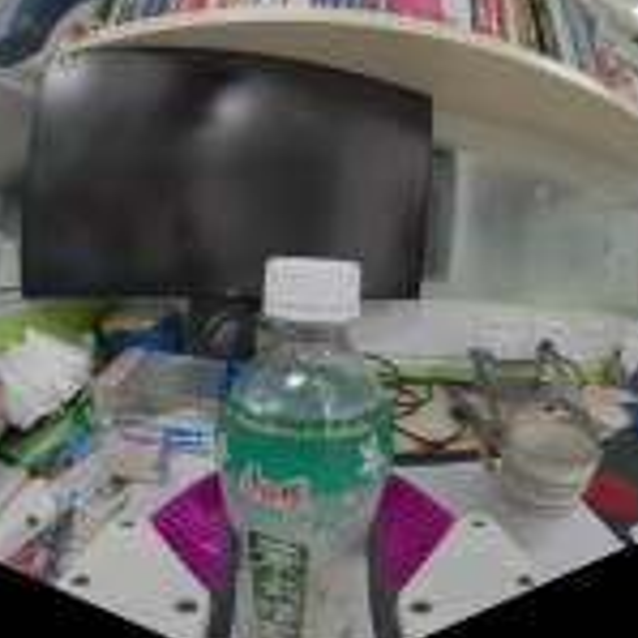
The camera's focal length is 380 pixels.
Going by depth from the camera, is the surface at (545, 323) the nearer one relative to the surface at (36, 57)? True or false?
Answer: false
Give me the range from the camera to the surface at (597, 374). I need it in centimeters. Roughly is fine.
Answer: approx. 62 centimeters
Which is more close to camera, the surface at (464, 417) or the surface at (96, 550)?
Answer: the surface at (96, 550)
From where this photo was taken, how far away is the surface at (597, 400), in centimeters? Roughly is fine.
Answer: approx. 54 centimeters
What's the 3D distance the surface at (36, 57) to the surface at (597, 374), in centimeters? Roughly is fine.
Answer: approx. 114 centimeters
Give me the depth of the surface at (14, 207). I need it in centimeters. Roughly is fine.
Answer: approx. 34 centimeters
